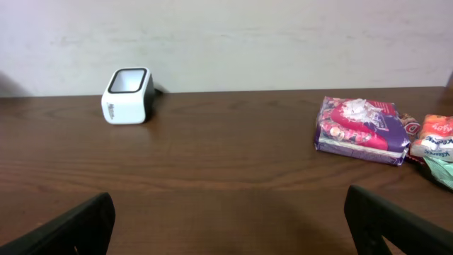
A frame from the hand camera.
my fingertips and the white barcode scanner at (128, 96), less than 900mm apart? Yes.
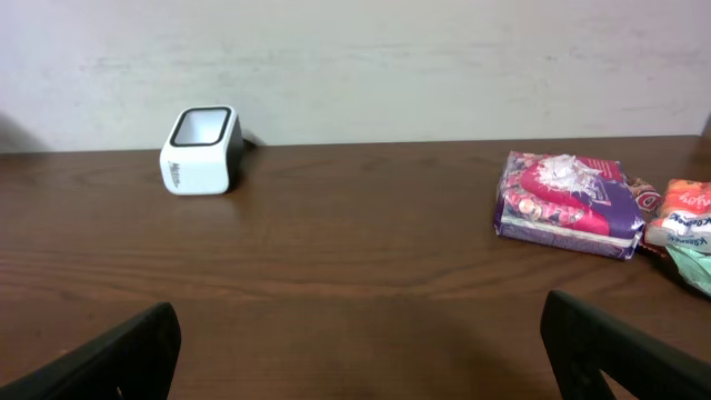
my fingertips and the white barcode scanner at (201, 153), less than 700mm apart? Yes.
